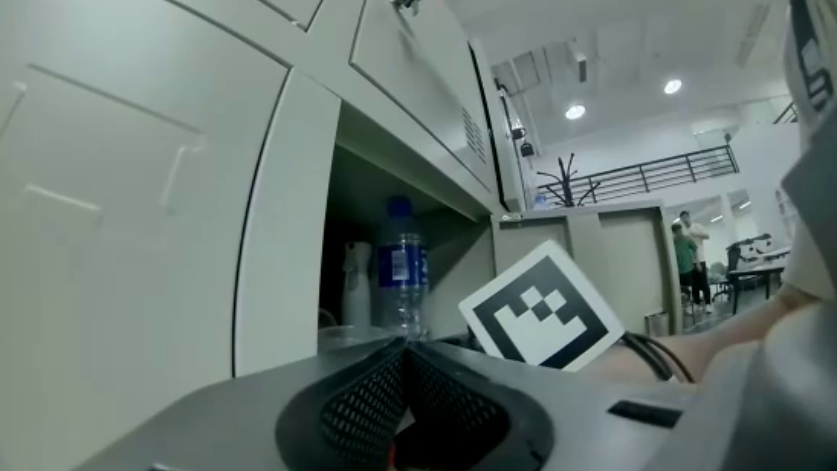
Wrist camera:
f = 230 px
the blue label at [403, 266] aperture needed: 5.6 centimetres
